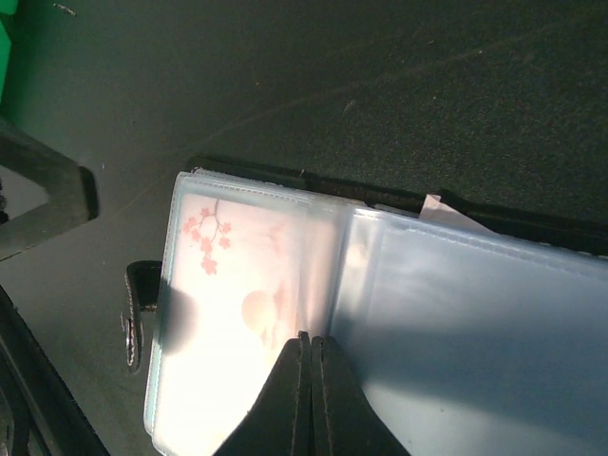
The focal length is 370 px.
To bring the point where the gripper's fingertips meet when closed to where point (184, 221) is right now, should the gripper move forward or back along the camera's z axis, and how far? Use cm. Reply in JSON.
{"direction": "forward", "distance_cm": 2.3}

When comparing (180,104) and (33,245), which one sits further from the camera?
(180,104)

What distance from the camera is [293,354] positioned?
0.083 meters

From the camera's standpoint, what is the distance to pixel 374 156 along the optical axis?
9.2 centimetres

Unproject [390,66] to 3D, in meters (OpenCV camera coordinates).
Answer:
(0.022, -0.039, 0.089)

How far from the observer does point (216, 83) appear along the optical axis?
0.432 ft

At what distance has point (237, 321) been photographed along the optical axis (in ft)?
0.354

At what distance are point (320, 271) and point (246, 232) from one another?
2.6cm

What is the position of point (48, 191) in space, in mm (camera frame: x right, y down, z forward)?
(-76, -11, 111)

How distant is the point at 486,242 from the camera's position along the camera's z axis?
70 millimetres

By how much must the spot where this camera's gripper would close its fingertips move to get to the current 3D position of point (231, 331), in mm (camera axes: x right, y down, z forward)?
(-23, -3, 14)

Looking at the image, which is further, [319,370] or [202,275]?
[202,275]

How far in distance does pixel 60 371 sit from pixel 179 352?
0.526 feet

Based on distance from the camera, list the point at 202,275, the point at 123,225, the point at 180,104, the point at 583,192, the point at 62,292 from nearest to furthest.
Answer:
the point at 583,192 < the point at 202,275 < the point at 180,104 < the point at 123,225 < the point at 62,292

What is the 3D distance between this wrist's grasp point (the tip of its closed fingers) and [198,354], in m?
0.042

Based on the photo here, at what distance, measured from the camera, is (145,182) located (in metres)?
0.162

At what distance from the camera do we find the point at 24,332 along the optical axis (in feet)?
0.912

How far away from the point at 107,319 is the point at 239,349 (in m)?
0.112

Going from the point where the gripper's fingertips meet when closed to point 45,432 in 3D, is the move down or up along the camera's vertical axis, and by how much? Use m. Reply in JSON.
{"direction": "down", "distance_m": 0.100}

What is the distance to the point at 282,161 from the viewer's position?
0.111m

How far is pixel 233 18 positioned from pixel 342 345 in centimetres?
11.1

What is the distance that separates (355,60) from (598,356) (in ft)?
0.267

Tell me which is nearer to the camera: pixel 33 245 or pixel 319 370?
pixel 319 370

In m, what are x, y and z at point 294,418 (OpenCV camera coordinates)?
(-0.001, 0.031, 0.061)

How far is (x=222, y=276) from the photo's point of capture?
111 mm

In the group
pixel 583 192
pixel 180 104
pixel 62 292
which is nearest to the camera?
pixel 583 192
